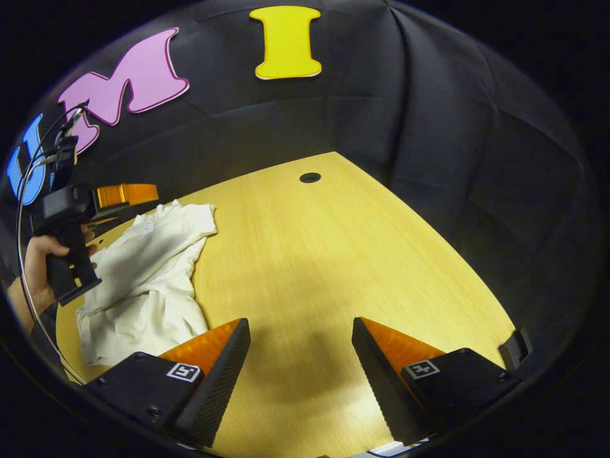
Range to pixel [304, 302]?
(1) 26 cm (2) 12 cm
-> (1)
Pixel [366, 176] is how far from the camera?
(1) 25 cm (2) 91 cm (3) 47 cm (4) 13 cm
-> (3)
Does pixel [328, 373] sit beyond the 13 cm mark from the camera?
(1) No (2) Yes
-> (2)
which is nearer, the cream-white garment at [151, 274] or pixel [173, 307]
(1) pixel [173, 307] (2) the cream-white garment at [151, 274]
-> (1)
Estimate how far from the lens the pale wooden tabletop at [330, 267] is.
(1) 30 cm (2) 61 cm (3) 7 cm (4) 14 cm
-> (1)
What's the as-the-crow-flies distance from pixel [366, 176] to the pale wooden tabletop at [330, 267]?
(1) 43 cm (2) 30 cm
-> (2)
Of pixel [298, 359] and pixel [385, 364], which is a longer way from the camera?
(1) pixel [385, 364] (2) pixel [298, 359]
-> (2)
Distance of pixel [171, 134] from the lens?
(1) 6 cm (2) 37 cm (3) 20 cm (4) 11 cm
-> (2)
